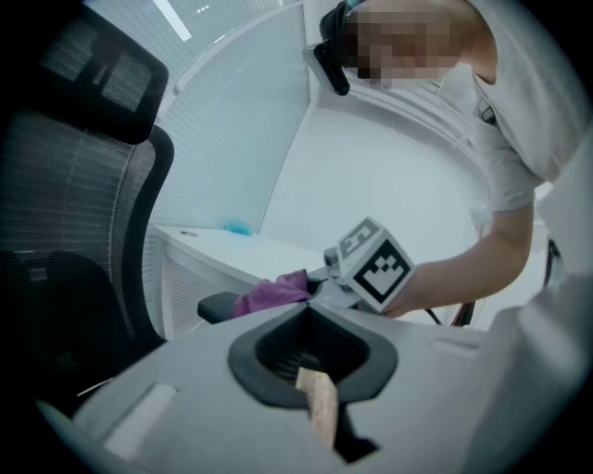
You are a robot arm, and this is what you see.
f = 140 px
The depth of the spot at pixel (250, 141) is 2.5 ft.
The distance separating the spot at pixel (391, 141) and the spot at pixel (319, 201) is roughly 4.6 ft.
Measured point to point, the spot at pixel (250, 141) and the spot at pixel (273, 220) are 2.7 ft apart.
